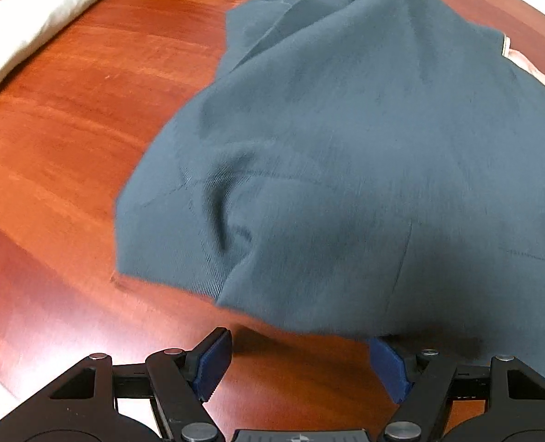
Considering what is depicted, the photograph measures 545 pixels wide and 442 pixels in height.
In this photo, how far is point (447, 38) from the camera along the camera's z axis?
0.192 metres

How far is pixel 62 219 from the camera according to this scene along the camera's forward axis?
0.194m

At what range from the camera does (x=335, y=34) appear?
0.174 m

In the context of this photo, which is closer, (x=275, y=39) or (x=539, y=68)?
(x=275, y=39)

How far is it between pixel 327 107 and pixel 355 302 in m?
0.097

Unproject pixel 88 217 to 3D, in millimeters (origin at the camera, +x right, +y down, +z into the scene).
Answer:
(-114, -4, 195)

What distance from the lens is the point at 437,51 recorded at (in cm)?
18.7

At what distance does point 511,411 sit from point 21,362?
234 mm

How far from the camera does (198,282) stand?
0.495 ft

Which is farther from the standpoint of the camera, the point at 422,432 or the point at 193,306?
the point at 193,306

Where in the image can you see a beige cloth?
[28,22]

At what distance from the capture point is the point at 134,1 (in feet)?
0.956

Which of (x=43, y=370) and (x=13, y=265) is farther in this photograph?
(x=13, y=265)

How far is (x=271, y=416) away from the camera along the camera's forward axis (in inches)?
6.06

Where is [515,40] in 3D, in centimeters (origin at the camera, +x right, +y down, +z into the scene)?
(28.2, -22.9, 30.1)

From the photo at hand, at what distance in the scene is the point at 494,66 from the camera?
196mm

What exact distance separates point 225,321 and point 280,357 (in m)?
0.033

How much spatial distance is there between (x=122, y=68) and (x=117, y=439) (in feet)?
0.894
